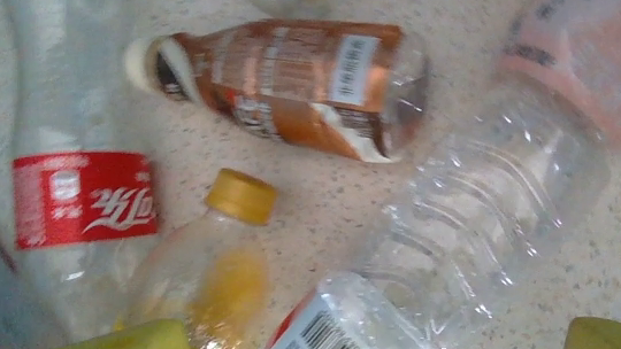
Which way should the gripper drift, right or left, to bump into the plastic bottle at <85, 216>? left
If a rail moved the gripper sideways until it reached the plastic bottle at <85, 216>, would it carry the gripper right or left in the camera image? left
